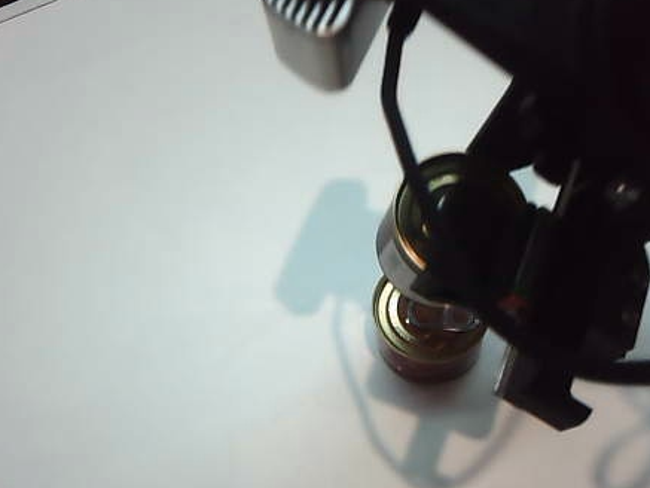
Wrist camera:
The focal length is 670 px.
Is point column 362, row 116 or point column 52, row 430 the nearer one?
point column 52, row 430
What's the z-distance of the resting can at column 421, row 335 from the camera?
29.9 cm
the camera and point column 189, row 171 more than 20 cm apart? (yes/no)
yes
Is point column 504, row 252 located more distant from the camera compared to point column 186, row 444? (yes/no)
no
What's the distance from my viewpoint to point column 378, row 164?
39.4 cm
